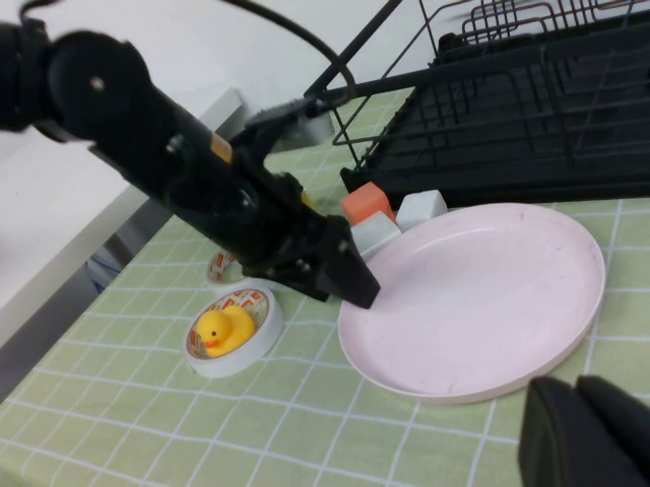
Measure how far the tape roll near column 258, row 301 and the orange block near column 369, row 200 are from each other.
0.13 metres
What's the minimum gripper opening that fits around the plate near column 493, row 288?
0.19 metres
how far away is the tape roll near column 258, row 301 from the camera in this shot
0.54 metres
